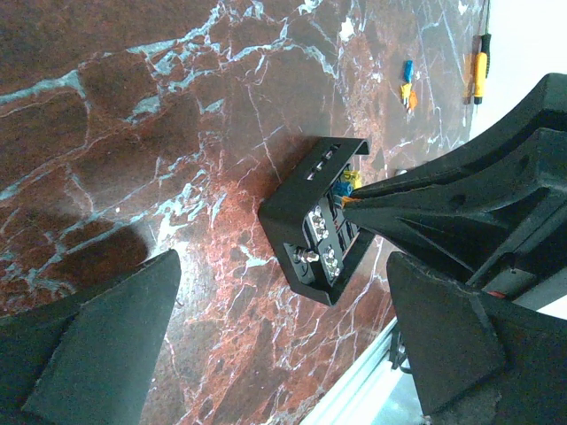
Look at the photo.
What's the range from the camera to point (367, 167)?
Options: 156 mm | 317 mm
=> 317 mm
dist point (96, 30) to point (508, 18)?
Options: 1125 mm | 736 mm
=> 736 mm
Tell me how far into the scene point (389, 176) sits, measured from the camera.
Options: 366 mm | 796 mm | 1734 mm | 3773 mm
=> 366 mm
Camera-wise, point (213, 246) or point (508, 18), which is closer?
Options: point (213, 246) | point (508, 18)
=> point (213, 246)
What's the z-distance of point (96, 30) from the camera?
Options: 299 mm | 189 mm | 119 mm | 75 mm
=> 119 mm
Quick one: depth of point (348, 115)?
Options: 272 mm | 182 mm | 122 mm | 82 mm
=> 272 mm
